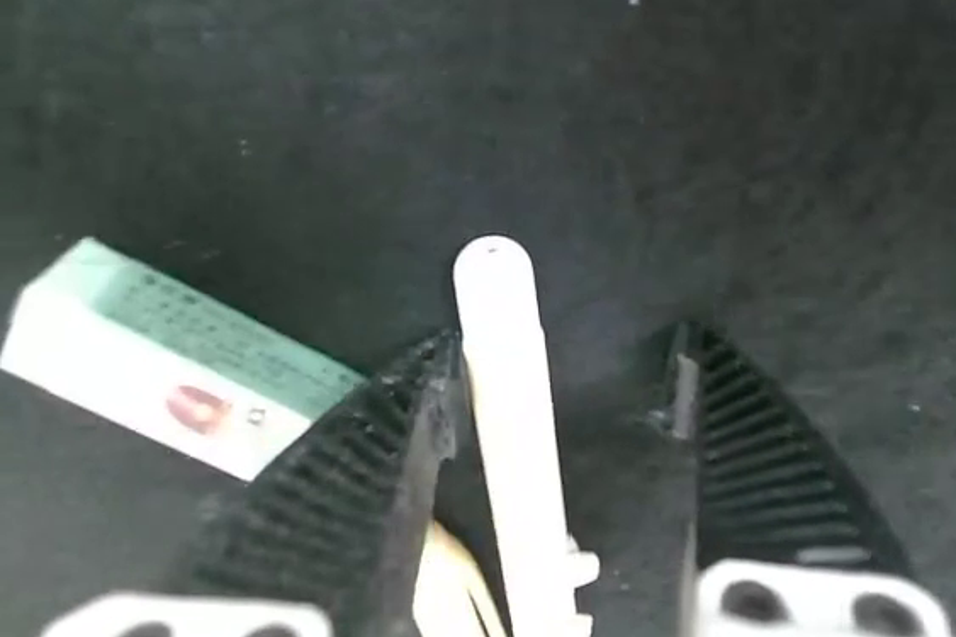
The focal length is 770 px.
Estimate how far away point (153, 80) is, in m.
0.109
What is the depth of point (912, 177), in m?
0.109
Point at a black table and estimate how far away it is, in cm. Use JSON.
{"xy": [764, 63], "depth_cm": 10.4}
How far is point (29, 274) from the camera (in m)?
0.125
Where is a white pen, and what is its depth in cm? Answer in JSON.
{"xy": [506, 422], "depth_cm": 12.6}
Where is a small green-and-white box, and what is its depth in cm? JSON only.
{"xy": [162, 343], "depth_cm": 11.3}
